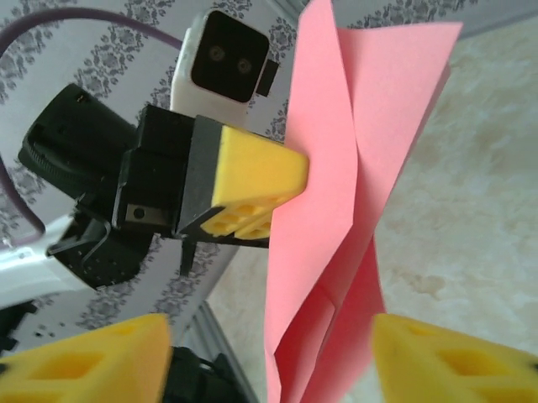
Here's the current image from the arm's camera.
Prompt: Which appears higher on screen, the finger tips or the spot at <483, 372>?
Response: The finger tips are higher in the photo.

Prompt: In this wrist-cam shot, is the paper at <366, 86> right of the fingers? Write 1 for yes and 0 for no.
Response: 1

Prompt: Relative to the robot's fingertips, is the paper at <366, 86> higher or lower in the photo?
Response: In the photo, the paper at <366, 86> appears higher than the robot's fingertips.

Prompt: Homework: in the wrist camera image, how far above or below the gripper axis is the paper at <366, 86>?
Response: To line the gripper up with the paper at <366, 86> in its own frame, it must move 6.2 cm up.

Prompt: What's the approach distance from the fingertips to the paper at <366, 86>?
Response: Only counting the approach direction, the paper at <366, 86> is forward of the fingertip plane by 3.2 cm.

